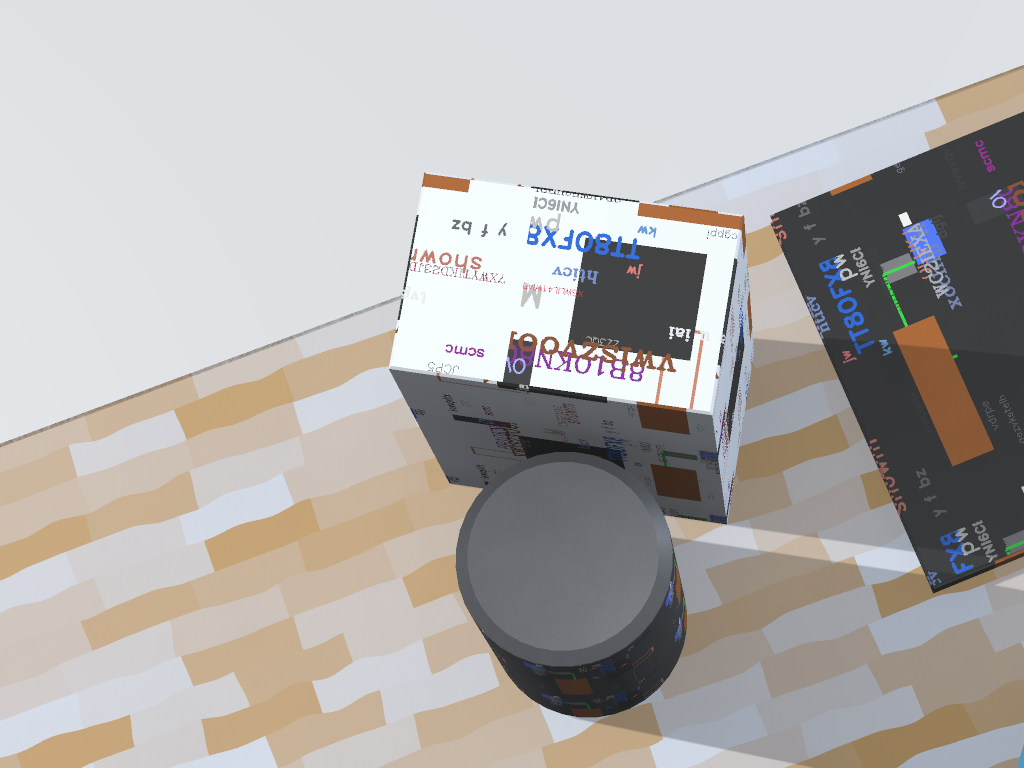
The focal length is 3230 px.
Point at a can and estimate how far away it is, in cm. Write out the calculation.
Location: (574, 583)
Endpoints: (484, 636), (669, 531)
Apparent size = sqrt((669 - 484)**2 + (636 - 531)**2) = 213 px
Physical size ~ 6.4 cm
Depth = focal length * physical size / apparent size = 3230 * 6.4 / 213 = 97.1 cm
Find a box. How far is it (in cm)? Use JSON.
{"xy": [577, 336], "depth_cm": 94.5}
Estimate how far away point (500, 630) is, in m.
0.971
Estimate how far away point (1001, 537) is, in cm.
107.6
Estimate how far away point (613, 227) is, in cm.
95.2
